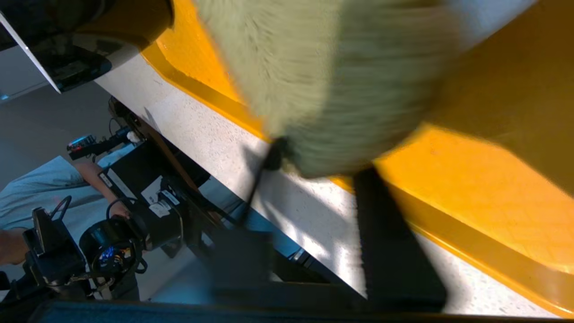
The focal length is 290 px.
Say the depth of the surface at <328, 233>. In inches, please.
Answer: Looks like 10.7 in.
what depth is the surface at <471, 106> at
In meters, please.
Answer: 0.108 m.
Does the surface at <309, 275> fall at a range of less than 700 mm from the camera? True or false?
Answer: True.
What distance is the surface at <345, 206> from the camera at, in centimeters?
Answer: 22.1 cm from the camera.
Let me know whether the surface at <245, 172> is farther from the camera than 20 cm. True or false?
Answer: True.
